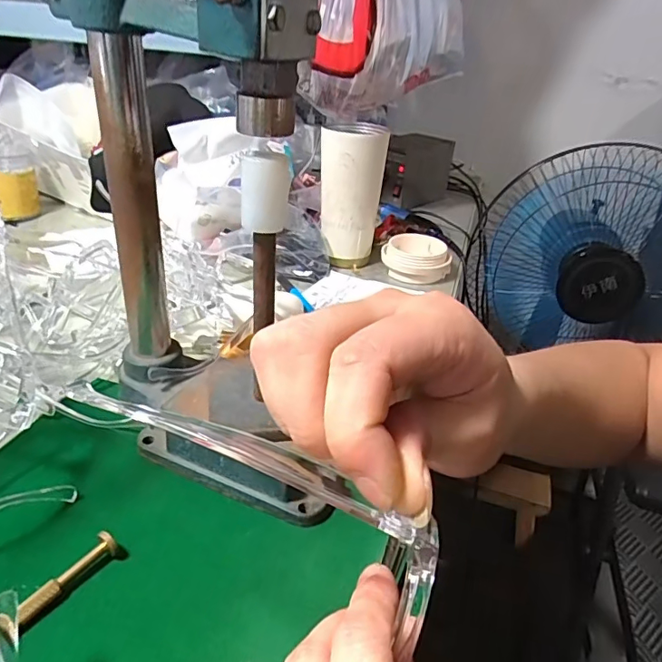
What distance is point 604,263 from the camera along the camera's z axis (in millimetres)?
644

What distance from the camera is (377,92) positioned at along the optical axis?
0.67 metres

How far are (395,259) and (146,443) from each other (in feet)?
1.26

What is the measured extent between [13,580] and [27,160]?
0.65 m

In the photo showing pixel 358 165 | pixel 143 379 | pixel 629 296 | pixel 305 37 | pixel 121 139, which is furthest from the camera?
pixel 629 296

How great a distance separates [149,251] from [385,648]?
11.29 inches

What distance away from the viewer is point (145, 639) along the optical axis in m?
0.26

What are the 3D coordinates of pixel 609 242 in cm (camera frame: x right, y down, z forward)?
(38.3, -12.2, 70.1)

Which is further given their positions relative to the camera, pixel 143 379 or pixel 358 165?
pixel 358 165

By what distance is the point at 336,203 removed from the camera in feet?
2.02

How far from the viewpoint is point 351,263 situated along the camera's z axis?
656mm

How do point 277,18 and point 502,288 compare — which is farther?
point 502,288

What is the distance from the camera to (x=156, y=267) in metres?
0.36

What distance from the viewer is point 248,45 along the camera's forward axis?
0.742ft

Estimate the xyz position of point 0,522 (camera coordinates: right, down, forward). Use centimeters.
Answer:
(-19.7, 11.4, 30.4)

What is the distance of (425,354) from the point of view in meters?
0.15

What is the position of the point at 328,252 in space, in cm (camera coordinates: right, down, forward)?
(-0.3, -10.3, 66.9)

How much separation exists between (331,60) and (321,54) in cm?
1.5

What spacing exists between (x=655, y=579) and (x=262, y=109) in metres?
0.86

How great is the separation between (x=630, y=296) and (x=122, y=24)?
0.65 m

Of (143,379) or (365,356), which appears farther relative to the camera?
(143,379)

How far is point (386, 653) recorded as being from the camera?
0.461 feet

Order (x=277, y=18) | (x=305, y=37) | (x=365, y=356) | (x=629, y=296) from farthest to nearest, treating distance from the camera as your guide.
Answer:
1. (x=629, y=296)
2. (x=305, y=37)
3. (x=277, y=18)
4. (x=365, y=356)
